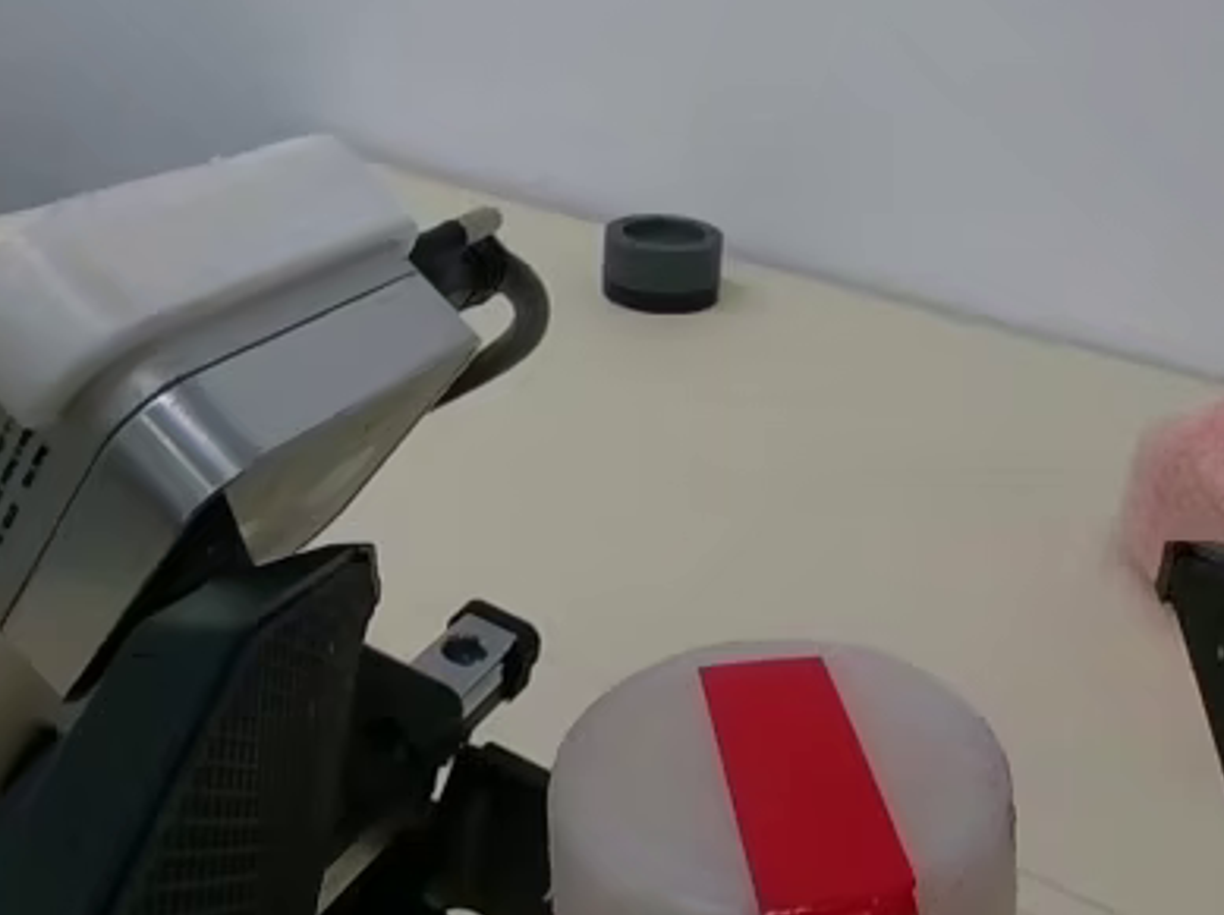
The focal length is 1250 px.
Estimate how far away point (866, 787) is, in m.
0.10
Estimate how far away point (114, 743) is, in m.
0.07
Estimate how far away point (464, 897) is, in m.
0.17
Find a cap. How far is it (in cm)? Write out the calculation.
Position in the image: (781, 869)
Edge pixels: (555, 888), (1014, 869)
Span in pixels = √((1014 − 555)² + (888 − 869)²) = 459 px
True span ≈ 3.7 cm
Depth = focal length × true span / span in pixels = 1250 × 3.7 / 459 = 10.1 cm
